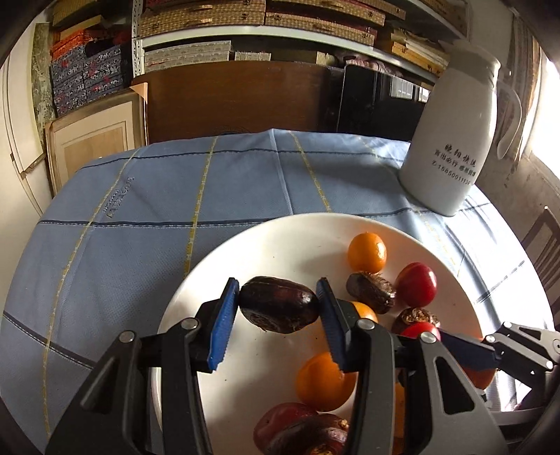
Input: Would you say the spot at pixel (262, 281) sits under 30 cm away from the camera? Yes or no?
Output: Yes
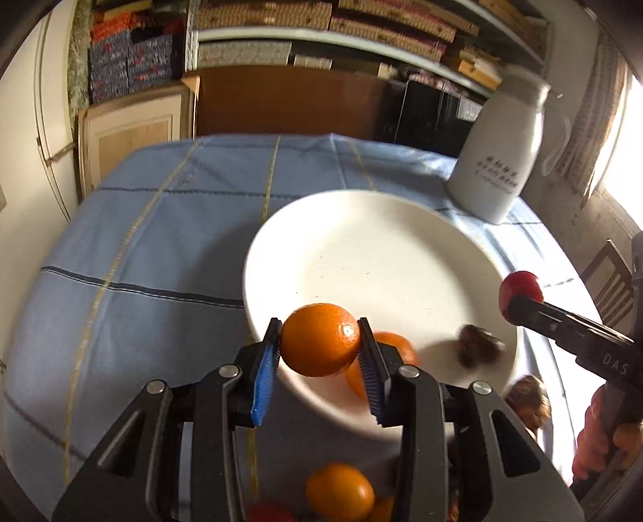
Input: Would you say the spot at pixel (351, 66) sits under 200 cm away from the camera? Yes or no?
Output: Yes
